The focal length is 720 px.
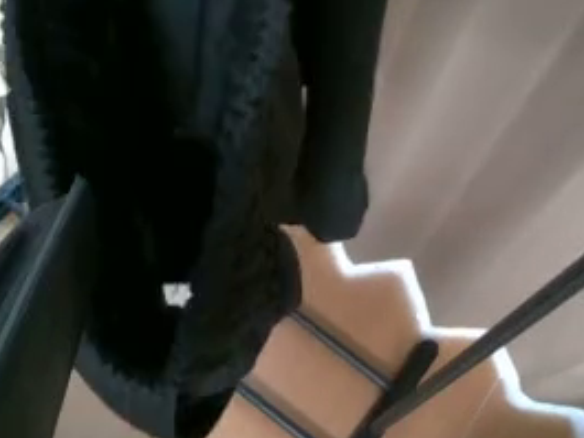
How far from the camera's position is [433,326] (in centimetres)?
121.6

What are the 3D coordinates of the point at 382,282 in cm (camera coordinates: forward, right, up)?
(123.7, 15.8, -11.1)

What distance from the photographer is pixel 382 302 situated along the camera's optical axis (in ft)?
3.999

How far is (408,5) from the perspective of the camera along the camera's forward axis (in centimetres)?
82.5

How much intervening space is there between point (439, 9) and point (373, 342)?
59.0 centimetres

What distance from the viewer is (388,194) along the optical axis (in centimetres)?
109.8

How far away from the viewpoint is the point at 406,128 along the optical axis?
956 mm

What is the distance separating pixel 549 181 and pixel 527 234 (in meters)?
0.105

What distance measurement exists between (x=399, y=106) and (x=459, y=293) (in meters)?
0.356

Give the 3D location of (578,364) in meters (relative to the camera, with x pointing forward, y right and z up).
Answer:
(1.041, 0.426, -0.216)

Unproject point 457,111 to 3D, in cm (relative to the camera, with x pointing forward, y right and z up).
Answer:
(88.0, 20.4, 13.2)

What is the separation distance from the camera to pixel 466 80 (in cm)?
83.3

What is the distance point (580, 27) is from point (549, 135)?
0.480ft

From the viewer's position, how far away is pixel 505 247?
0.986m

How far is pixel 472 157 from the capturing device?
36.68 inches

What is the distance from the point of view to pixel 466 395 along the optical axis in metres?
1.172
